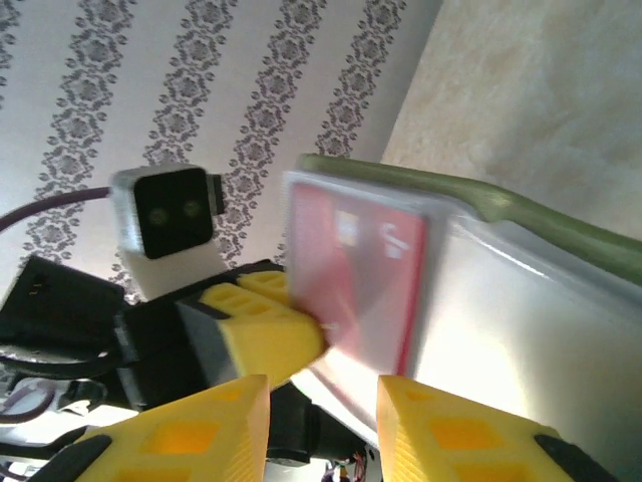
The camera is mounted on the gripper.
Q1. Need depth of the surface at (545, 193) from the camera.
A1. The camera is 13.7 inches from the surface at (545, 193).

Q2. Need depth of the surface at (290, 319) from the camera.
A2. The camera is 5.9 inches from the surface at (290, 319).

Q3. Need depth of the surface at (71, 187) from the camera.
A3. The camera is 24.7 inches from the surface at (71, 187).

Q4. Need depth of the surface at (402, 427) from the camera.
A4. The camera is 2.7 inches from the surface at (402, 427).

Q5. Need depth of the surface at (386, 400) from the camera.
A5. The camera is 3.2 inches from the surface at (386, 400).

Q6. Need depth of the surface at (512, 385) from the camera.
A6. The camera is 3.7 inches from the surface at (512, 385).

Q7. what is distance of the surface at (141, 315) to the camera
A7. 7.1 inches, roughly.

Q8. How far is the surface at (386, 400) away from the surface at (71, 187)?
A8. Somewhere around 27.4 inches.

